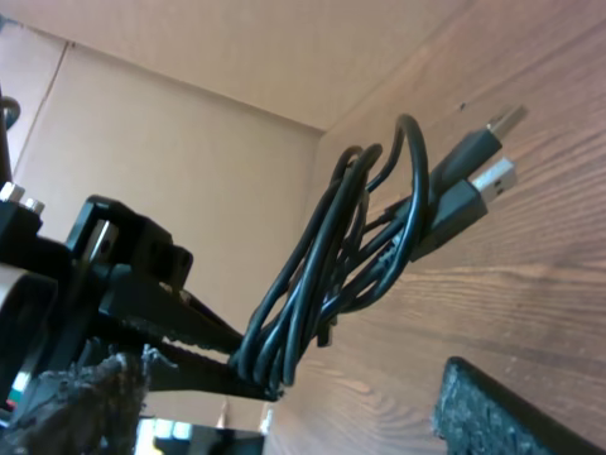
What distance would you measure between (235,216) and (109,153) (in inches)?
13.16

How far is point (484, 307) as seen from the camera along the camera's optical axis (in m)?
0.416

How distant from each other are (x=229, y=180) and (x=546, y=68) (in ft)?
2.509

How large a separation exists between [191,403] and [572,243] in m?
0.888

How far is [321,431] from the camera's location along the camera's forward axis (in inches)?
27.75

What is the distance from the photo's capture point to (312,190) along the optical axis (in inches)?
41.71

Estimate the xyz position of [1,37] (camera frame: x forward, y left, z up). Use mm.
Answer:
(943, 709, 447)

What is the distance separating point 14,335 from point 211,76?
0.887 metres

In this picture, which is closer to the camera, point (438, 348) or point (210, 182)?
point (438, 348)

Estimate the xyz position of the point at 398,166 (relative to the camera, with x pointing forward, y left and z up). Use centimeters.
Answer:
(65.2, -15.0, 9.7)

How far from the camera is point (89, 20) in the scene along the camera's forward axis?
2.620ft

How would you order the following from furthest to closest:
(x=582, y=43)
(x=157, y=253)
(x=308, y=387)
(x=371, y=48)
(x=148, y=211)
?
1. (x=148, y=211)
2. (x=308, y=387)
3. (x=371, y=48)
4. (x=582, y=43)
5. (x=157, y=253)

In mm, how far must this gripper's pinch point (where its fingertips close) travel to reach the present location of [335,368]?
652

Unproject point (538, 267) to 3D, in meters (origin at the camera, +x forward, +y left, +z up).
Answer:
(0.365, -0.208, -0.035)

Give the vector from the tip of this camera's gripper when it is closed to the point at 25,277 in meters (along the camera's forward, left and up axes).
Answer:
(0.019, 0.076, 0.020)

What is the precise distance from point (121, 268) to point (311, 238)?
8.3 cm

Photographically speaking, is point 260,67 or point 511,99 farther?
point 260,67

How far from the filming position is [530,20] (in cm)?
44.4

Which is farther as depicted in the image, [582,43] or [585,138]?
[582,43]

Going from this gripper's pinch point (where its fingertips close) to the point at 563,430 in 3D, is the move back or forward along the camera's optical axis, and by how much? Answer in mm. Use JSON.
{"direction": "back", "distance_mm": 33}

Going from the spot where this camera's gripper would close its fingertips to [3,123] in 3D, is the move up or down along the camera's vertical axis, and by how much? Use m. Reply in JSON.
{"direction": "up", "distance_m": 0.083}

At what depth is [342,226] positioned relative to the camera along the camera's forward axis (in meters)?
0.128

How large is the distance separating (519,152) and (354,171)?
353mm

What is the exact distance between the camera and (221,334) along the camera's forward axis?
16.6 centimetres

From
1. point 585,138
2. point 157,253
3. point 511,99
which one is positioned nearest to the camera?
point 157,253

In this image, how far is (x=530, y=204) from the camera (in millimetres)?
388

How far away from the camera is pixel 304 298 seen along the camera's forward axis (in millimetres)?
127
